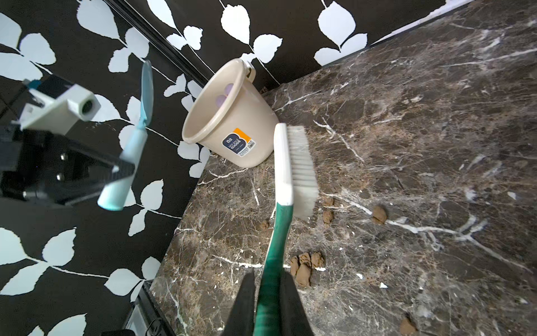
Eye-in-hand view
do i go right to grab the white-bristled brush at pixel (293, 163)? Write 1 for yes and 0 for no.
1
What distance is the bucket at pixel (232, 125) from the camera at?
I'd say 39.2 cm.
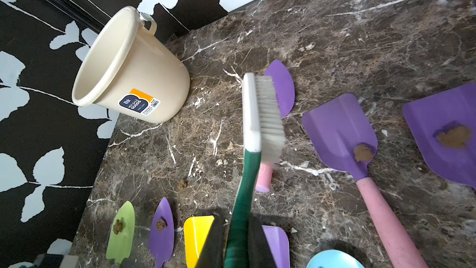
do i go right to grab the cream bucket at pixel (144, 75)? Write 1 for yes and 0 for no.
0
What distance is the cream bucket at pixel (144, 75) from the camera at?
I'd say 35.3 cm.
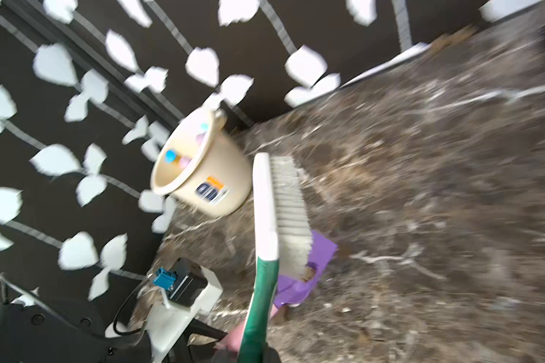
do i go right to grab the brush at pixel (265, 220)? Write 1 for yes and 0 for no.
1
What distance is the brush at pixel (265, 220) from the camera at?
I'd say 13.0 cm.
